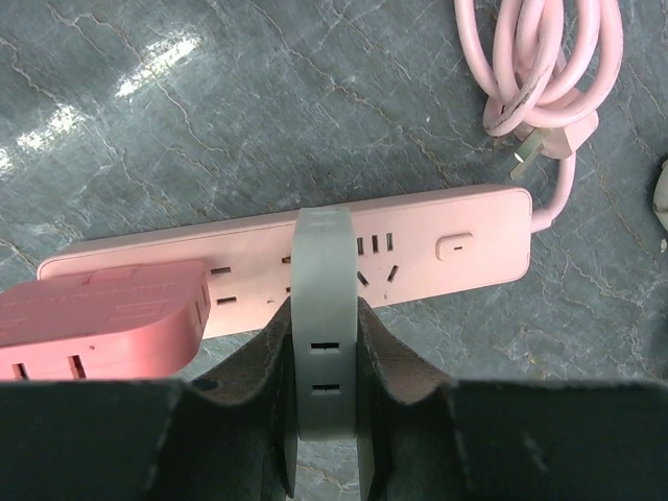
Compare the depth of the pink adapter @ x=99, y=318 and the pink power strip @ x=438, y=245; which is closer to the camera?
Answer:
The pink adapter.
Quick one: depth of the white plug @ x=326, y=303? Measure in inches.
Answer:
Approx. 4.1 inches.
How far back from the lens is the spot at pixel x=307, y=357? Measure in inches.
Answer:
Approx. 3.6 inches.
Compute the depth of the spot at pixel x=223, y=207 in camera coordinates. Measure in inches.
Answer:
Approx. 7.1 inches.
